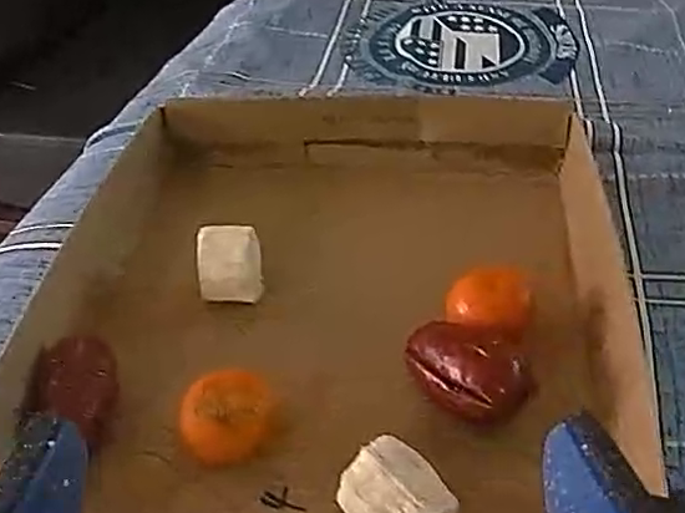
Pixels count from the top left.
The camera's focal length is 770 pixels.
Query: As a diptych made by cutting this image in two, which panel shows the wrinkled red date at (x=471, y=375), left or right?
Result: right
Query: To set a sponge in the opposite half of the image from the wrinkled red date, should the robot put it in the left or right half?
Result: left
